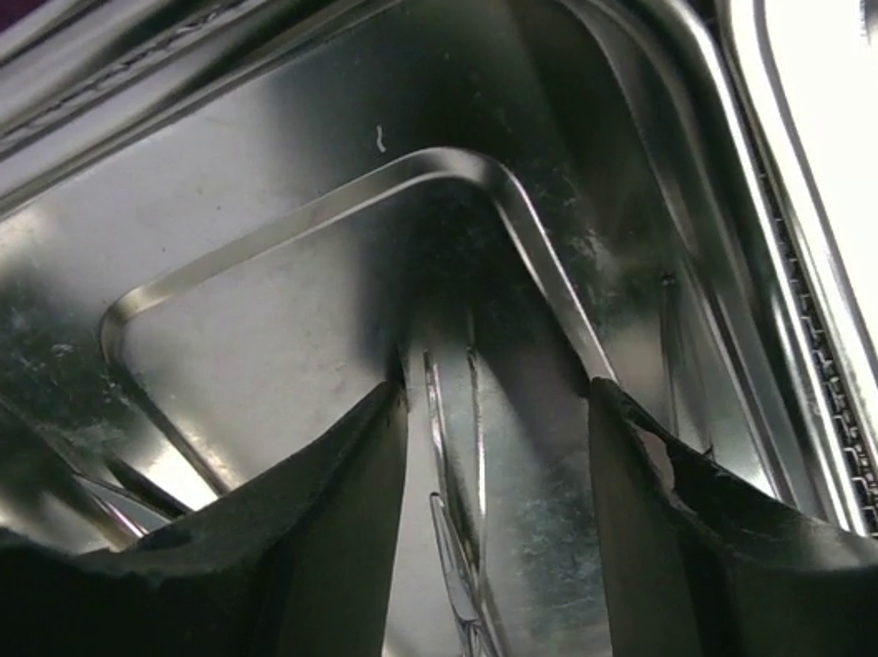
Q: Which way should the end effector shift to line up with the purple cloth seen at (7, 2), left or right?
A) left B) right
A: A
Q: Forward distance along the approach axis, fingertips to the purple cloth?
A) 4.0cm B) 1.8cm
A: A
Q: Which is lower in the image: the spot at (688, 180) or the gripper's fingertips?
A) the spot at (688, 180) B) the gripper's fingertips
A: B
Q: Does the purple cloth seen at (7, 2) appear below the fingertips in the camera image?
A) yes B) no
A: B
